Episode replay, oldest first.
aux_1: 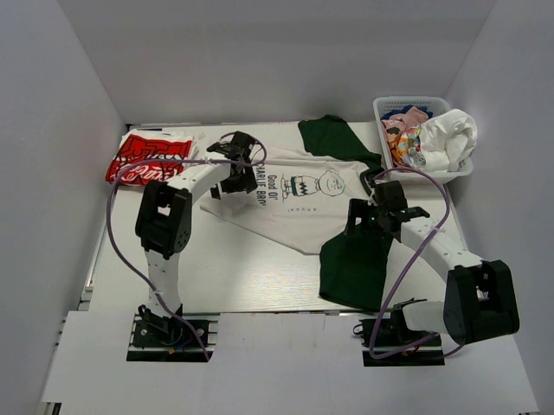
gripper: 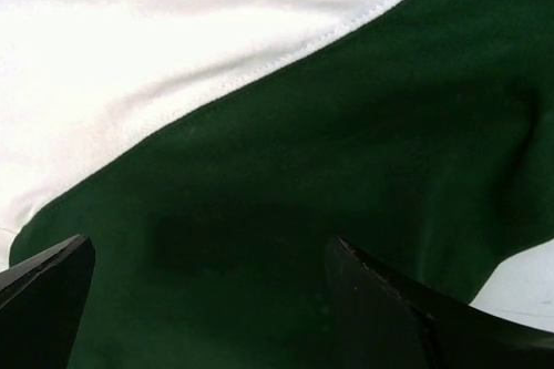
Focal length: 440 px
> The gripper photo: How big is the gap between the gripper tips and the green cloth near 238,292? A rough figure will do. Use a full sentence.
The Euclidean distance from the gripper fingertips to the green cloth near 238,292 is 6 cm.
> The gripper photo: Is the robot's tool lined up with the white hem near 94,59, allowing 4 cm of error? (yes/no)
no
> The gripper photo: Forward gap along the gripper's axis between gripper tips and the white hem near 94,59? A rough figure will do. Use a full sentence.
The approach-axis offset between the TCP and the white hem near 94,59 is 7 cm.
